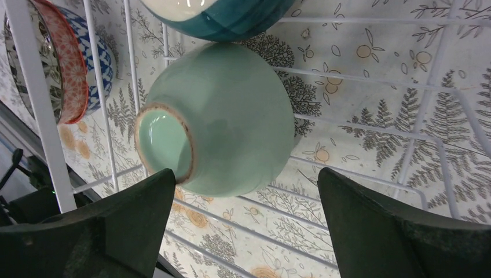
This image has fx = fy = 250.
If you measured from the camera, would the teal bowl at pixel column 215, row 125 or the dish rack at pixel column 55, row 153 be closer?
The teal bowl.
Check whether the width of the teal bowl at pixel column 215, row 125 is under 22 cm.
Yes.
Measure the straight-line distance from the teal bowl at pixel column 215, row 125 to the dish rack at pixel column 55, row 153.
About 11.9 cm.
